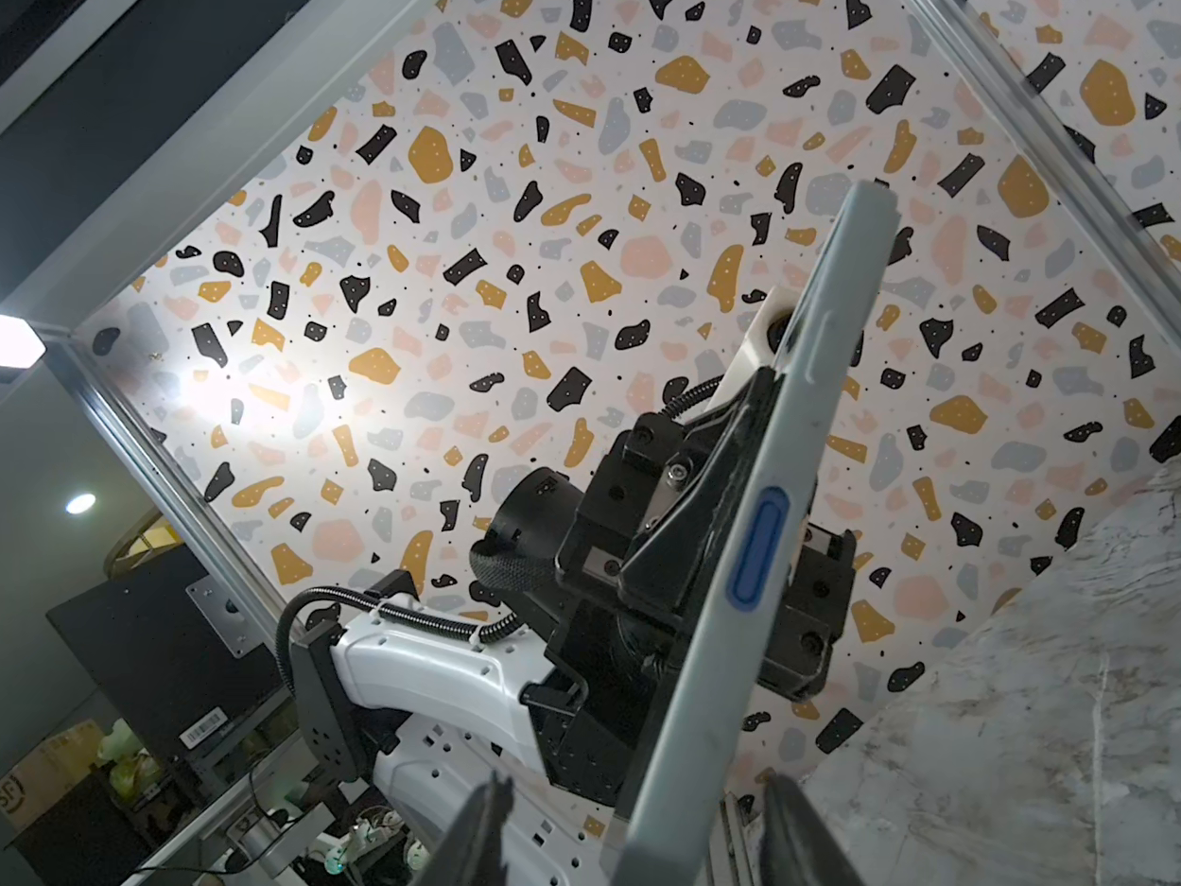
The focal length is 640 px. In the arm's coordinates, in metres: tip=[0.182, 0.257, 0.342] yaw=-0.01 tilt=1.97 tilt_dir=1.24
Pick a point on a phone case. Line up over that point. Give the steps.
Phone case: pixel (706, 634)
Going straight down, the gripper lands at: (641, 831)
Error right in the image ≈ 0.024 m
Error up in the image ≈ 0.007 m
Image right, in the arm's axes = (cos(yaw), sin(yaw)) = (cos(-0.01), sin(-0.01)) = (1.000, -0.010)
Image up, in the arm's axes = (-sin(yaw), cos(yaw)) = (0.010, 1.000)
Move = error right · image right + error up · image up = 0.024 · (1.000, -0.010) + 0.007 · (0.010, 1.000) = (0.024, 0.007) m
New position = tip + move = (0.182, 0.257) + (0.024, 0.007) = (0.206, 0.264) m
Distance to move = √(0.024² + 0.007²) = 0.025 m
Lined up before moving (within 0.02 m)? 0.025 ≥ 0.02, so no
